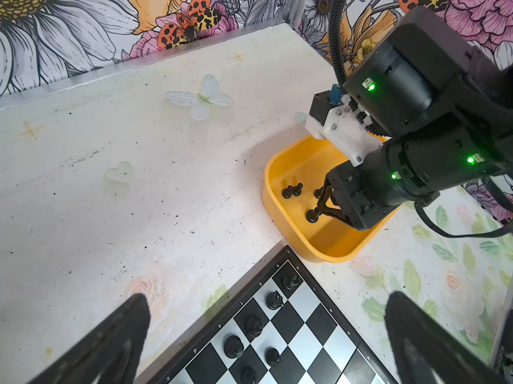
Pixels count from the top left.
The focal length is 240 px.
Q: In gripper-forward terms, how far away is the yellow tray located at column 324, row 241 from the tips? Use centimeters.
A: 22.6 cm
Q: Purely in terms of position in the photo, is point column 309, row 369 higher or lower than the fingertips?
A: Lower
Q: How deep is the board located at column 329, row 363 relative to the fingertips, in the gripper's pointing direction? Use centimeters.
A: 10.0 cm
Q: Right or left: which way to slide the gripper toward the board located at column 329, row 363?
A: Right
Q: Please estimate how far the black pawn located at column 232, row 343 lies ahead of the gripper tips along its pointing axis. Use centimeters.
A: 9.8 cm
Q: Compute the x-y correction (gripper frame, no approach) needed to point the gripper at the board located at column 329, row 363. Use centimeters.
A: 7.3 cm right, 23.4 cm down
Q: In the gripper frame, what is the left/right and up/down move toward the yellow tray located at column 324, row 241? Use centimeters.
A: 8.9 cm right, 17.3 cm down
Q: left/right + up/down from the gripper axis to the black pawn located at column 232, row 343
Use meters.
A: 0.038 m left, 0.193 m down
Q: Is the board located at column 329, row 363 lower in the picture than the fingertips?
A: Yes
